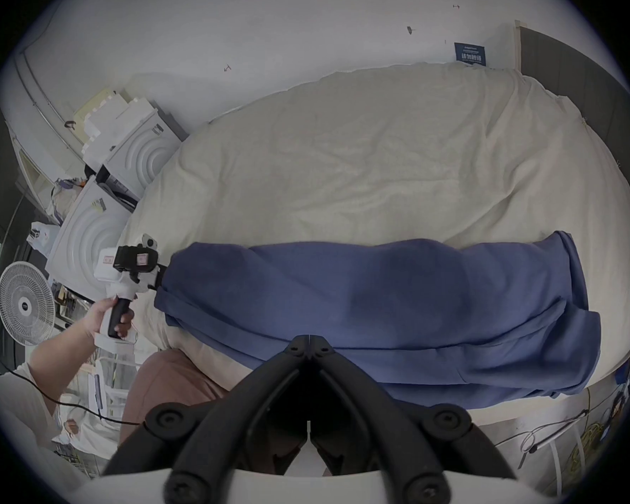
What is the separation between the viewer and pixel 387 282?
0.206m

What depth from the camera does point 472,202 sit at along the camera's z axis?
0.708 ft

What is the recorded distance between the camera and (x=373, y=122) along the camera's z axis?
0.364 meters

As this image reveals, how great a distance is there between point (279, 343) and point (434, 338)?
16.9 cm

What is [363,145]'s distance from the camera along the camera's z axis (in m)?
0.336

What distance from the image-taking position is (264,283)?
0.254 m

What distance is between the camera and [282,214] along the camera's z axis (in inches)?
12.69

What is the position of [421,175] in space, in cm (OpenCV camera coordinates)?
(16.2, -11.5, 26.6)

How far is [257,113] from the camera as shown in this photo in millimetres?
668

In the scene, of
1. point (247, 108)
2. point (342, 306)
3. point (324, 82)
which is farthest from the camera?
point (247, 108)

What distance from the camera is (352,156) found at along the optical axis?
331mm

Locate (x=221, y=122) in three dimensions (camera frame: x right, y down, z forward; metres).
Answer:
(-0.474, -0.660, 0.817)

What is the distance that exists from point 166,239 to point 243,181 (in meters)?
0.273

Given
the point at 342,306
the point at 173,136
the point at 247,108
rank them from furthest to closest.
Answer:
the point at 173,136, the point at 247,108, the point at 342,306

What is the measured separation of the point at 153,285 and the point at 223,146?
0.523 m

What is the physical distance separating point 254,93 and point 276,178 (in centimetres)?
100.0

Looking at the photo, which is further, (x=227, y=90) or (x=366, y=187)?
(x=227, y=90)

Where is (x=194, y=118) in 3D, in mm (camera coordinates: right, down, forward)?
(-865, -967, 1069)

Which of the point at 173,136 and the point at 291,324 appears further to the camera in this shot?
the point at 173,136

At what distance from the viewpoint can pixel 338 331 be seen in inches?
7.85

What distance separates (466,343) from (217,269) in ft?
1.092

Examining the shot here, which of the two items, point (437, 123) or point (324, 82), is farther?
point (324, 82)

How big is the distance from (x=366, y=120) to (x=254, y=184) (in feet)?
0.941
